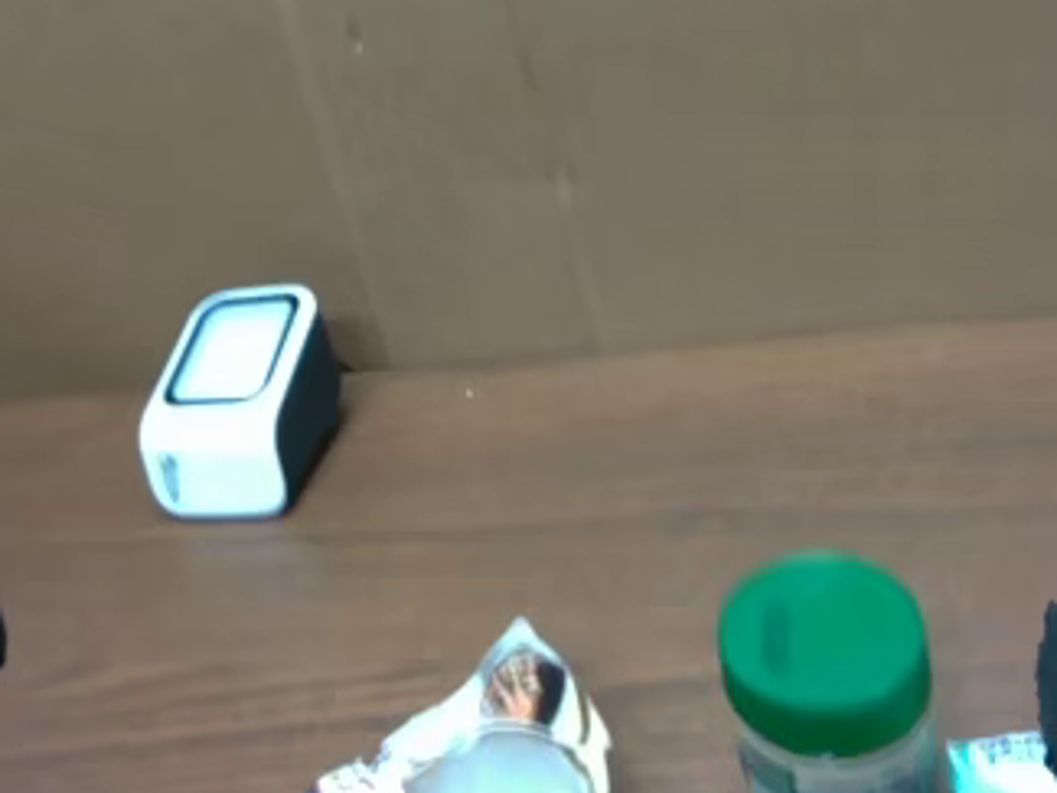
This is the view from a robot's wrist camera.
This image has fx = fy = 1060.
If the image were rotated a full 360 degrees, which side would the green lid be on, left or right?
right

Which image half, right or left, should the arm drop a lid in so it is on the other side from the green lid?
left

